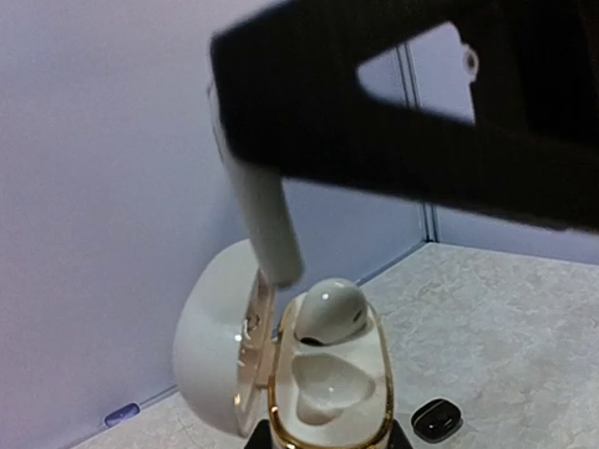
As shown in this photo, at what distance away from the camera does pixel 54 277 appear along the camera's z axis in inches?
20.30

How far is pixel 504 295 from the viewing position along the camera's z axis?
2.151 ft

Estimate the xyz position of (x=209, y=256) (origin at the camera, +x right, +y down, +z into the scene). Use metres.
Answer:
(-0.143, 0.051, 0.664)

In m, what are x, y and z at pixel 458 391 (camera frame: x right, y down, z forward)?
(0.196, 0.209, 0.474)

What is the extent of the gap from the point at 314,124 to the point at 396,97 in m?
0.94

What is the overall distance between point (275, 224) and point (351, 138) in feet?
0.05

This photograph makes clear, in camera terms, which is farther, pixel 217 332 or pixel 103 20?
pixel 103 20

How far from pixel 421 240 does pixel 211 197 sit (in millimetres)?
570

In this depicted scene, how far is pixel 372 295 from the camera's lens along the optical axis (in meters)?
0.78

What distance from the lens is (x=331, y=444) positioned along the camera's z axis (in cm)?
6.2

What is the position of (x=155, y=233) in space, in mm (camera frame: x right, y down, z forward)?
(-214, 13, 605)

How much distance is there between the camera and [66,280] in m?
0.53

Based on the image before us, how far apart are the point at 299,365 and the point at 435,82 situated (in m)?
0.92

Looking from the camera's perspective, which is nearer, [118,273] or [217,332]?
[217,332]

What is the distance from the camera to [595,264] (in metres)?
0.69

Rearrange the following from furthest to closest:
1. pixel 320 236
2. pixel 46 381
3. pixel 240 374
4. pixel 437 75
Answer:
pixel 437 75 → pixel 320 236 → pixel 46 381 → pixel 240 374

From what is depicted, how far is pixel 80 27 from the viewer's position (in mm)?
498

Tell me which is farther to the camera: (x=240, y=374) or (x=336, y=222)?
(x=336, y=222)

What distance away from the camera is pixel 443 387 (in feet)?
1.60

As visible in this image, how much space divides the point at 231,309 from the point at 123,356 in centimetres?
59.6

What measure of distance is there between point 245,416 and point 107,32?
0.61 metres

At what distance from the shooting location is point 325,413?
6.7 cm

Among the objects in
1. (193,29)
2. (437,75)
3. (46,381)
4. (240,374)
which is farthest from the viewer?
(437,75)
